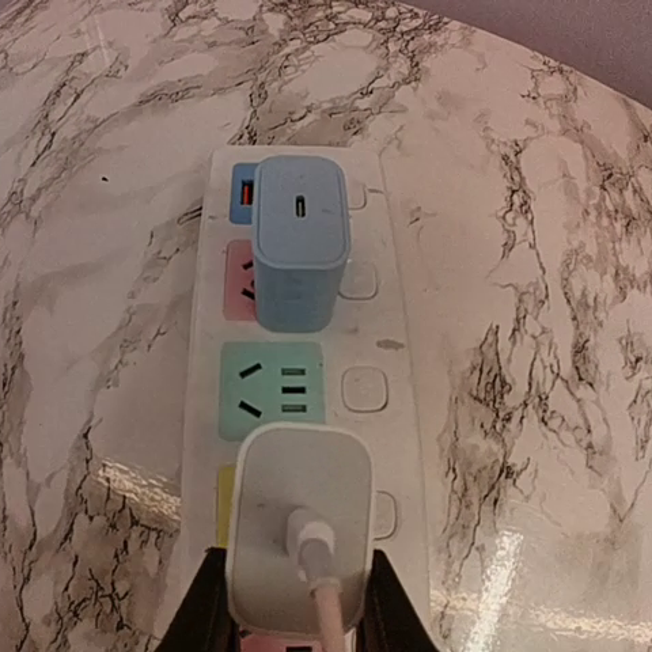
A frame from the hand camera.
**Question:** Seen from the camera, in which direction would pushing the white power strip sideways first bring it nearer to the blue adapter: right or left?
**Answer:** left

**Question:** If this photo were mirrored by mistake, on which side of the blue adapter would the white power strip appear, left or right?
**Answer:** left

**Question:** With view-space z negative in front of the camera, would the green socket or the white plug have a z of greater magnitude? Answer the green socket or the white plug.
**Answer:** the green socket

